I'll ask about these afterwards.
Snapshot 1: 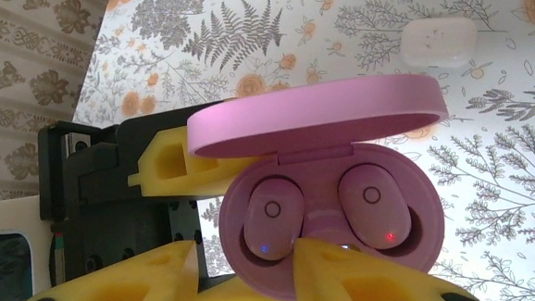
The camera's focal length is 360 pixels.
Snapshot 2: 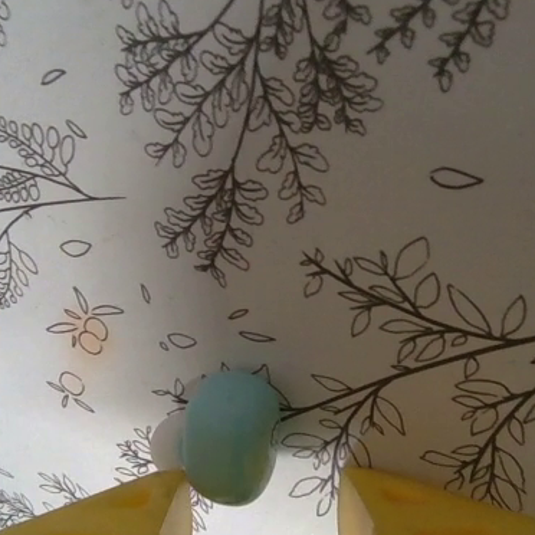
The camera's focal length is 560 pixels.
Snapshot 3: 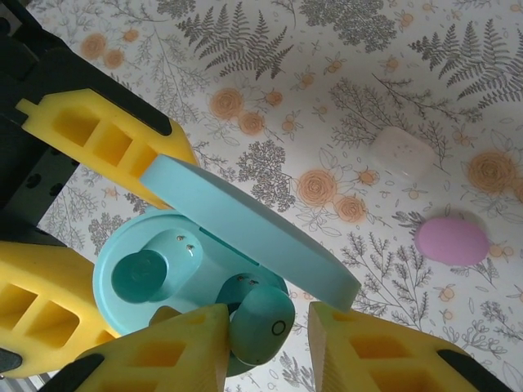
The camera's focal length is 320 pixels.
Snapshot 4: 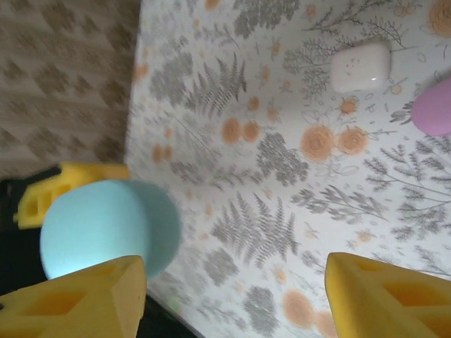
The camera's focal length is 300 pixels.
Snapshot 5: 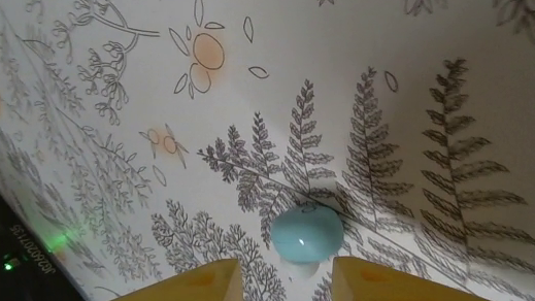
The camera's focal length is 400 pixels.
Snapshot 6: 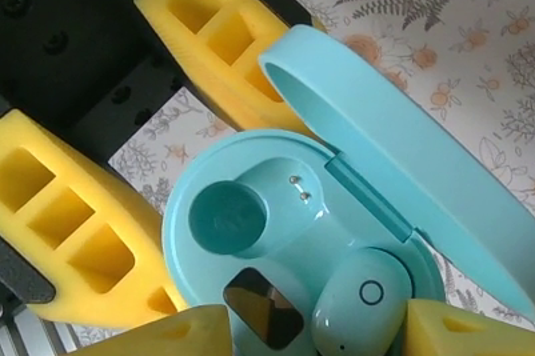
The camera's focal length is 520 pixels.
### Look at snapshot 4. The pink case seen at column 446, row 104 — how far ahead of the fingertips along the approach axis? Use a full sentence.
The axial distance from the jaws to the pink case seen at column 446, row 104 is 15.9 cm.

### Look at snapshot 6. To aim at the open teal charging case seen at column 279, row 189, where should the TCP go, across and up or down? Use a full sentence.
Lining up the fingers on the open teal charging case seen at column 279, row 189 means moving them 0.7 cm to the left and 1.6 cm up.

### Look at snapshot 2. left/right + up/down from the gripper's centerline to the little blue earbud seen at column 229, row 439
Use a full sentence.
The gripper is lined up with the little blue earbud seen at column 229, row 439 once it moves 0.6 cm to the left and 1.4 cm up.

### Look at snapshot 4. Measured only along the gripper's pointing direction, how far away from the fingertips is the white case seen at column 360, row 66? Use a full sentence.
Along the gripper's pointing direction, the white case seen at column 360, row 66 lies ahead of the fingertips by 23.1 cm.

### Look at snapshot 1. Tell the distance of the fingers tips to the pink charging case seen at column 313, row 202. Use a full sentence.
The distance from the fingertips to the pink charging case seen at column 313, row 202 is 2.3 cm.

